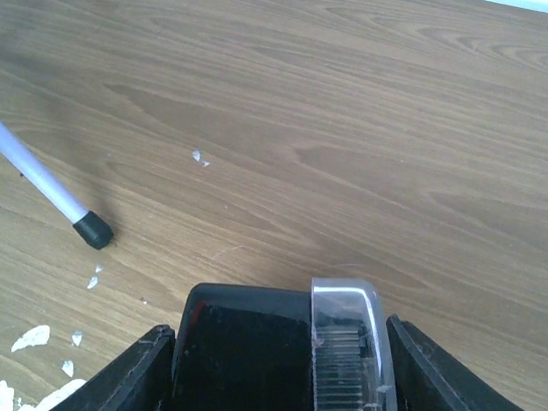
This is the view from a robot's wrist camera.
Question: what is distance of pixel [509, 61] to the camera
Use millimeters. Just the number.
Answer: 344

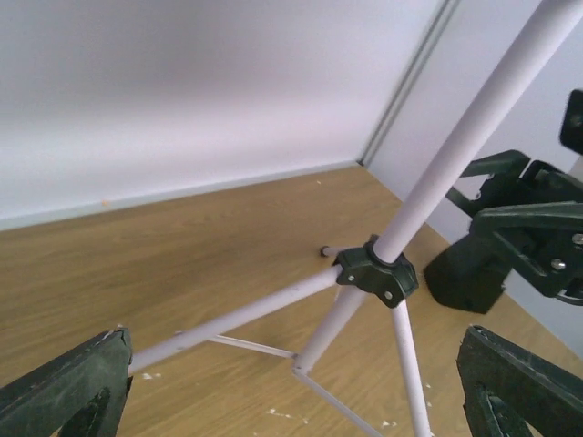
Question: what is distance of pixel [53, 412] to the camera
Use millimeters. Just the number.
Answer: 66

